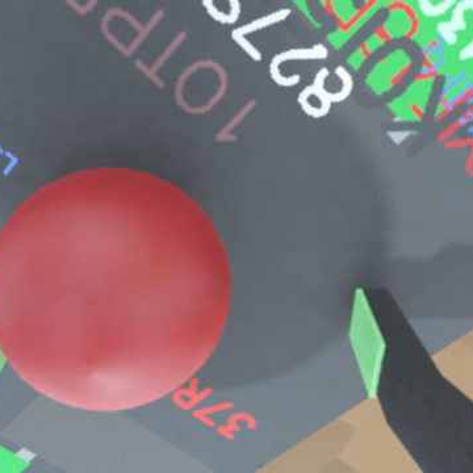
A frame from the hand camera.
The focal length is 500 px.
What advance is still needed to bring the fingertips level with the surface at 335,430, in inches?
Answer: 0.6 in
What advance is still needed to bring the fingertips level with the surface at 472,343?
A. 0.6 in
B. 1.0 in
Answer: A
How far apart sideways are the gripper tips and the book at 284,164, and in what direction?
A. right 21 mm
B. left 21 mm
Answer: A
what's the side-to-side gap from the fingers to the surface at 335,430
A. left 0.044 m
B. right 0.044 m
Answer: B
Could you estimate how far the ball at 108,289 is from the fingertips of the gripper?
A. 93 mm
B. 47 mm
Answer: B
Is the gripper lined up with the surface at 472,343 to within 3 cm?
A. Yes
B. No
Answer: B
